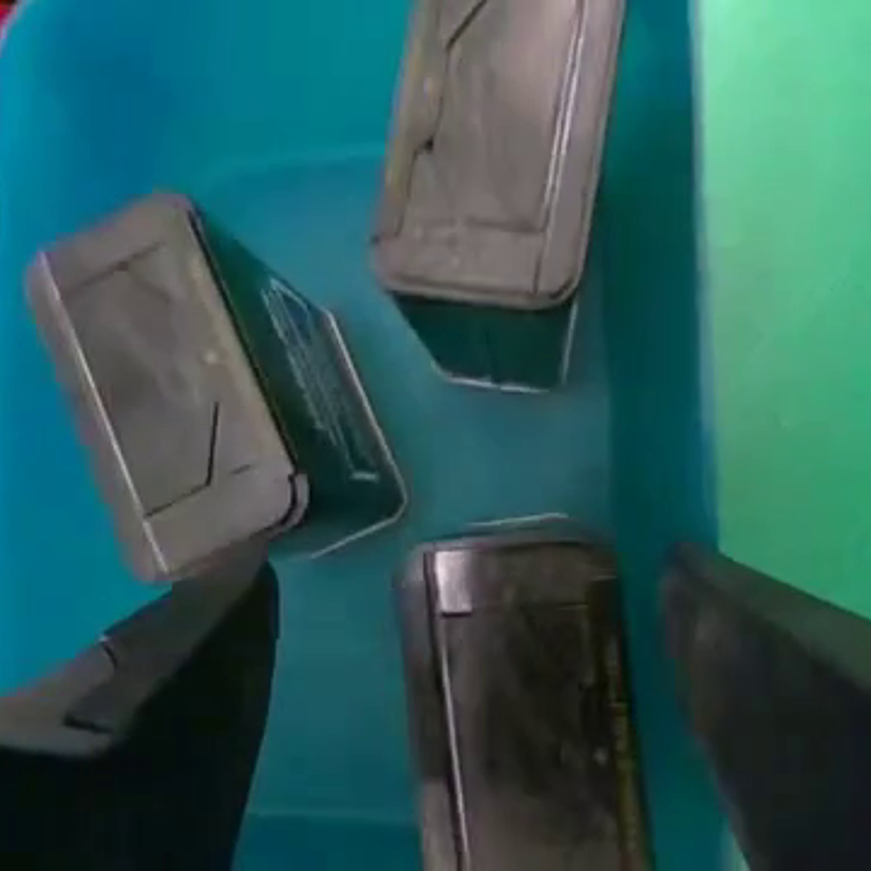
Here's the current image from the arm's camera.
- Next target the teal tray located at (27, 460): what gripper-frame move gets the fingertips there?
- 79 mm left, 2 mm up and 40 mm forward
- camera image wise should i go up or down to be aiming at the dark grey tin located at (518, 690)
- down
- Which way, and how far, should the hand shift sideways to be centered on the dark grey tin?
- 7 mm right
